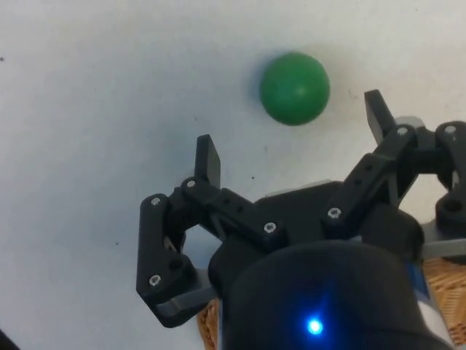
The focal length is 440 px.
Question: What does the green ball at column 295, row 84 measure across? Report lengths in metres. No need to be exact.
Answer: 0.04 metres

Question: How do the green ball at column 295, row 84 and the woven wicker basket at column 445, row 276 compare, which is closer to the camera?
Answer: The green ball

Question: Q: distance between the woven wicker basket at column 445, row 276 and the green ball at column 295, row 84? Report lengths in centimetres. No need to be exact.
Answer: 19 centimetres

